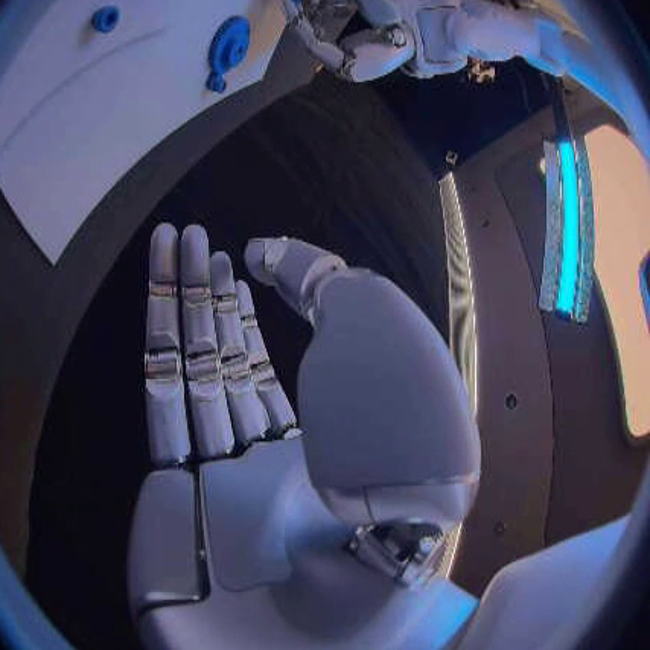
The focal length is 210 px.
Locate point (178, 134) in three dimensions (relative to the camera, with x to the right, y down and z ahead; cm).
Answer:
(-17.1, -18.5, 16.4)

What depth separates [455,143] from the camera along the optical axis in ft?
7.318

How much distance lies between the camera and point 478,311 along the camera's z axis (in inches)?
67.53

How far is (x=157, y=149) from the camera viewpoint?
0.144 meters

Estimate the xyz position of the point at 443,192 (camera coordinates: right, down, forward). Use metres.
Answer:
(1.873, -1.604, 2.659)

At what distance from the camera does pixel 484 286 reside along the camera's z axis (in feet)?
5.652

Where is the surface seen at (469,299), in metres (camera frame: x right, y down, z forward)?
(1.501, -0.201, 1.848)

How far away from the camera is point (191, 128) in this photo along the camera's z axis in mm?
180

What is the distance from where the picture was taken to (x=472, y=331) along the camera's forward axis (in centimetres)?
171.2

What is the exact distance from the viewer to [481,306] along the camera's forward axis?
5.580ft

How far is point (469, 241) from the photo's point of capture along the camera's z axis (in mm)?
2046

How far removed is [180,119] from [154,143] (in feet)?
0.136

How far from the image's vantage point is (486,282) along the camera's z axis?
1.717 meters
